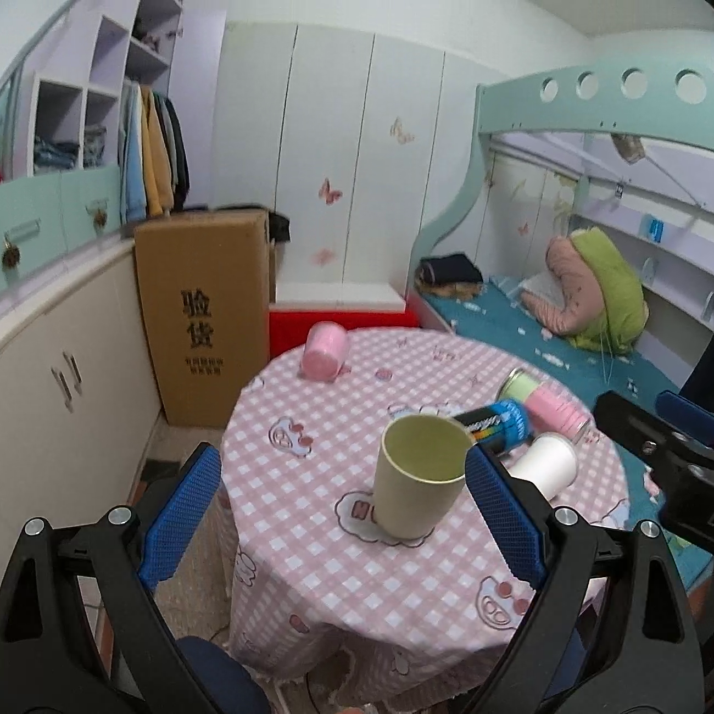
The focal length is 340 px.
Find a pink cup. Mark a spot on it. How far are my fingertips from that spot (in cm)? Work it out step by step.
Where the fingertips would meet: at (342, 441), depth ≈ 13.1 cm
Pink cup: at (323, 352), depth ≈ 47.0 cm
Forward = object depth - fingertip depth = 47.0 - 13.1 = 33.9 cm
Right of the fingertips ≈ -2.7 cm
Down from the fingertips ≈ -3.7 cm
Total distance = √(forward² + right² + down²) = √(33.9² + (-2.7)² + (-3.7)²) = 34.2 cm
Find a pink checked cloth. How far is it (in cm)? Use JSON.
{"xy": [342, 577], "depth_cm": 24.1}
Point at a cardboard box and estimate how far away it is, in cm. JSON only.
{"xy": [202, 313], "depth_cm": 108.3}
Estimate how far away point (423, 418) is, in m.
0.277
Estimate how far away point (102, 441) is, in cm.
76.9
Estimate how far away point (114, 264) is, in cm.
83.3
